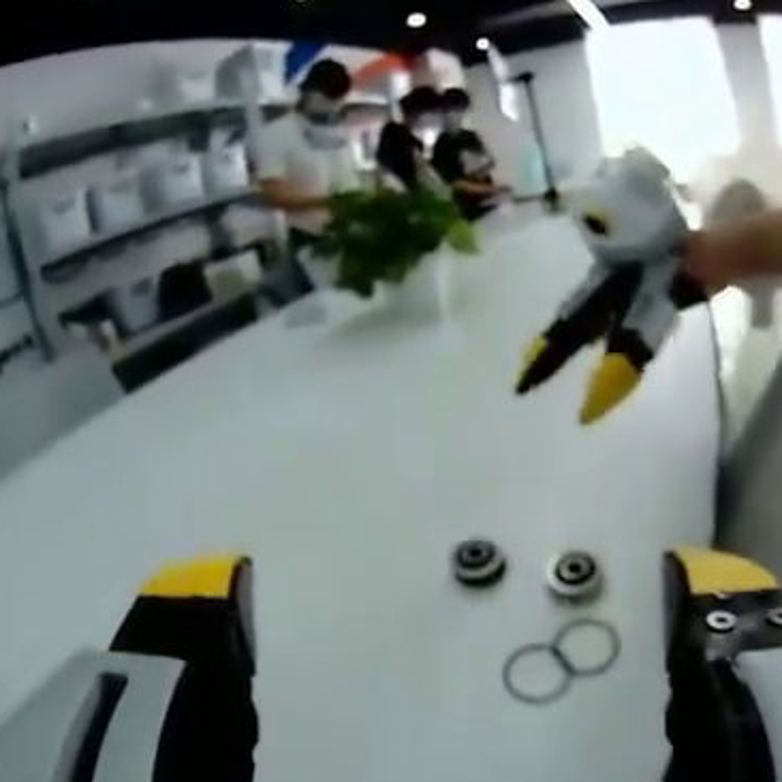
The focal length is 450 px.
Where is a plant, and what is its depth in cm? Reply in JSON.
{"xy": [383, 229], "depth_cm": 88.0}
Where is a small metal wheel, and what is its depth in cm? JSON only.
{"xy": [479, 560], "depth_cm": 31.7}
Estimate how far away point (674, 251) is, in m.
0.299
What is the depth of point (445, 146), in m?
2.356
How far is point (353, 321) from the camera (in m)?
1.045
